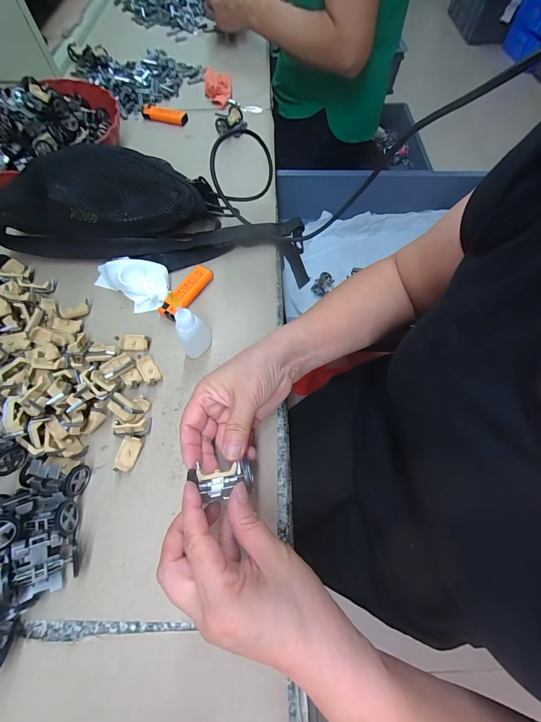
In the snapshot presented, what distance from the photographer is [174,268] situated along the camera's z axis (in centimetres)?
38.5

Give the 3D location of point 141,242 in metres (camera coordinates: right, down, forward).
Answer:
(-0.167, -0.153, 0.381)

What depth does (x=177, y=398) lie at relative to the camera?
0.312 metres

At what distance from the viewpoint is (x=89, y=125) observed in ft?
1.542

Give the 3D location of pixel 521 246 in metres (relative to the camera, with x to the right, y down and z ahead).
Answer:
(0.143, -0.065, 0.168)

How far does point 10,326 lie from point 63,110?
35.2 cm

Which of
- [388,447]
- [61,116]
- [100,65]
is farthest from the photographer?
[100,65]

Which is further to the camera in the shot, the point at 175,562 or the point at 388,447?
the point at 388,447

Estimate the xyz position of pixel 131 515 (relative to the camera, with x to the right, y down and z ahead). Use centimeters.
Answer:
(-12.8, 14.2, 27.1)

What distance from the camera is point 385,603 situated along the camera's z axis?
353 mm

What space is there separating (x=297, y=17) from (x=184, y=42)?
304 millimetres

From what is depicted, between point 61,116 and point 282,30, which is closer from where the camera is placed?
point 61,116

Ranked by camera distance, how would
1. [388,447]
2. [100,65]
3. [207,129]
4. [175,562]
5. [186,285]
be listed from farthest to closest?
[100,65]
[207,129]
[186,285]
[388,447]
[175,562]

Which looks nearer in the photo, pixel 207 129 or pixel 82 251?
pixel 82 251

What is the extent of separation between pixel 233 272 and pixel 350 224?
498 mm

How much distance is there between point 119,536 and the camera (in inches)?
10.44

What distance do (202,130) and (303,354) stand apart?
486mm

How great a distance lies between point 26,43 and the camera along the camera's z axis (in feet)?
1.829

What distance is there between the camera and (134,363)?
0.325 metres

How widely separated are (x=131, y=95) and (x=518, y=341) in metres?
0.751

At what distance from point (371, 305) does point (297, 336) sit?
0.313ft

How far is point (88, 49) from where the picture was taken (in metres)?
0.613

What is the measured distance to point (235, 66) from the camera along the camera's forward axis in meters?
0.722
